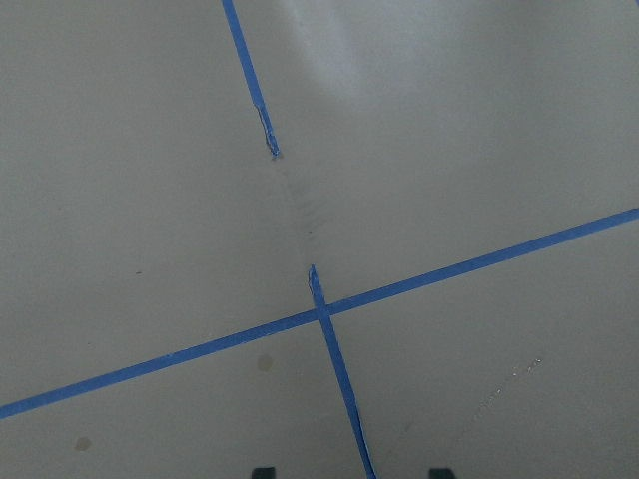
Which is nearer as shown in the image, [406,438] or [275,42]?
[406,438]

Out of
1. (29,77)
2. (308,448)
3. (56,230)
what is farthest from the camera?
(29,77)

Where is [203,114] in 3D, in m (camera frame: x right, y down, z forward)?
(-0.108, -0.119, 0.430)

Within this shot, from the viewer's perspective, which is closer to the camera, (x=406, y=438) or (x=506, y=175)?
(x=406, y=438)

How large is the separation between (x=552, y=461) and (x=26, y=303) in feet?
1.509

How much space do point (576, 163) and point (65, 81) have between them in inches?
18.96

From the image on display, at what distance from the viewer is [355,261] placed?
1.337 ft

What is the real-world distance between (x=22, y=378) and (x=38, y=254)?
0.104 m

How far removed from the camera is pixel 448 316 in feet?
1.313

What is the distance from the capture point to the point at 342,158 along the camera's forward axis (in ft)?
1.395

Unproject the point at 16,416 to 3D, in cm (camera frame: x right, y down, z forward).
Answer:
(-24.9, 14.3, 37.9)

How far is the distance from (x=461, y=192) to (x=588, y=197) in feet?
0.380

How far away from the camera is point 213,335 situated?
1.292 ft

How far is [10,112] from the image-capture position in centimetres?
42.7

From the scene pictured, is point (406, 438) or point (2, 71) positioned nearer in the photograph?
point (406, 438)

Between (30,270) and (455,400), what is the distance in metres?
0.379

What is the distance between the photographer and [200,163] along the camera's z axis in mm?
422

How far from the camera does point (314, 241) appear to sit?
0.410 meters

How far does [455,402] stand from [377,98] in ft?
0.919

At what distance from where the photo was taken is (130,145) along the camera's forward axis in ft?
1.389

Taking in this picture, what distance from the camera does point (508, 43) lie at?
44.9 centimetres

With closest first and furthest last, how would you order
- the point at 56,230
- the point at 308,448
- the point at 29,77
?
the point at 308,448 → the point at 56,230 → the point at 29,77

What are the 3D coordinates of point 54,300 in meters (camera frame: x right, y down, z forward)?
(-0.227, 0.050, 0.397)
